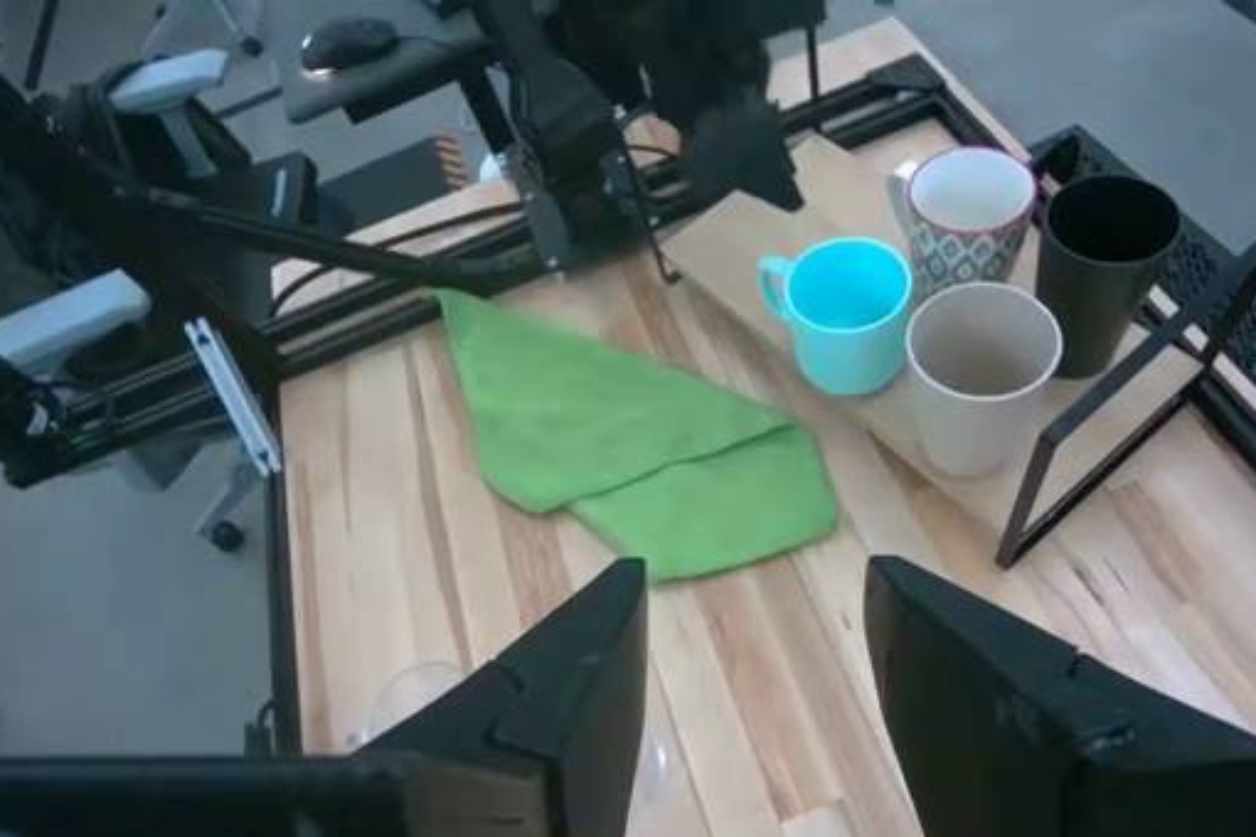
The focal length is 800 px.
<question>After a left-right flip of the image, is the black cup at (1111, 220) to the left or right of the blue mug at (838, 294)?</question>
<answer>left</answer>
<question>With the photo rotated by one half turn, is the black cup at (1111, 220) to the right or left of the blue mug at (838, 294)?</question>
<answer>left</answer>
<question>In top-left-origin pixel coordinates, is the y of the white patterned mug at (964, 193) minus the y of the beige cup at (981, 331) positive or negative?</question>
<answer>negative</answer>
